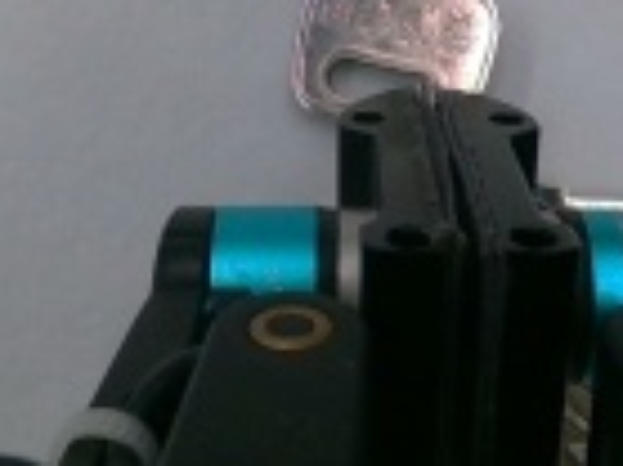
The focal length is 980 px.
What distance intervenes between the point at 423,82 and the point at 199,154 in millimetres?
29

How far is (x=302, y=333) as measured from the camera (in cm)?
7.5

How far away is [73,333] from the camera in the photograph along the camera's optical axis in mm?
123

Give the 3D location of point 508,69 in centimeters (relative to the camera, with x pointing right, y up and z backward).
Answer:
(2.5, 2.1, -11.9)

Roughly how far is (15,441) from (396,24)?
0.228 feet

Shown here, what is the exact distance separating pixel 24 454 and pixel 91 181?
0.114 feet

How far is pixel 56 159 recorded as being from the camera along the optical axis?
12.2 centimetres

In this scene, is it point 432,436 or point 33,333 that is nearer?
point 432,436

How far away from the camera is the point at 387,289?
0.08 metres

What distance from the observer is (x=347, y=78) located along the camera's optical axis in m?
0.12

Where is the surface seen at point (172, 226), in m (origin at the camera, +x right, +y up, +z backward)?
(-0.013, 0.001, -0.090)

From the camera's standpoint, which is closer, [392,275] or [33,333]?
[392,275]

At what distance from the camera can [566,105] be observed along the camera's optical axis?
0.12 m

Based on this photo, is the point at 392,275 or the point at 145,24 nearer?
the point at 392,275

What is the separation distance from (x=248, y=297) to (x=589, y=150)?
0.194 feet

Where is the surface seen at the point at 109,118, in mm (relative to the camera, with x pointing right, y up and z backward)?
(-25, 14, -121)

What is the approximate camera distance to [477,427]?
8.7cm

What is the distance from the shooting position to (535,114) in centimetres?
12.0

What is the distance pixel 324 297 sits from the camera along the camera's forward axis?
7.8cm

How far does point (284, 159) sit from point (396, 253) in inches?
1.66

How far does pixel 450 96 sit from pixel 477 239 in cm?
4.0
